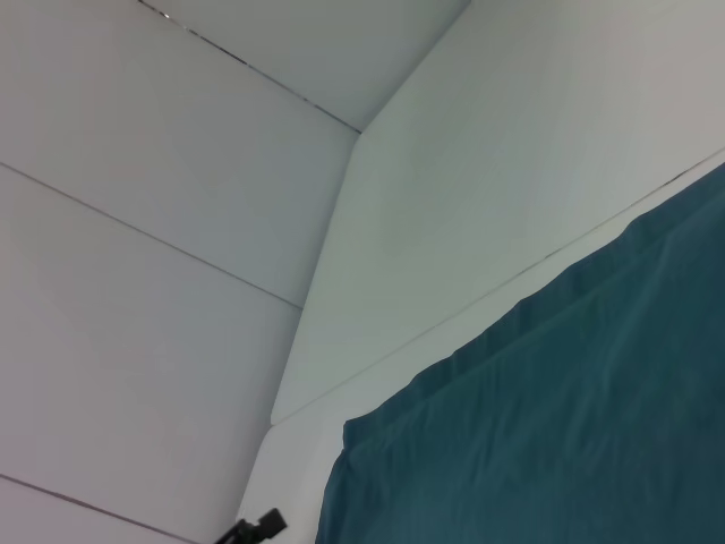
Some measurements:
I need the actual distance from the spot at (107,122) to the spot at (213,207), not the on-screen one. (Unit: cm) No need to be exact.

20 centimeters

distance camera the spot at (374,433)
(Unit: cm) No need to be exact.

64 centimeters

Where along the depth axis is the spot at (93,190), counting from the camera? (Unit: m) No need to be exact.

1.01 meters

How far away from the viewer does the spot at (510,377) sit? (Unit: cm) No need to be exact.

49 centimeters

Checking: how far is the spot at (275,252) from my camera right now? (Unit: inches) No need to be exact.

45 inches

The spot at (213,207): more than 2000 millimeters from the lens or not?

no

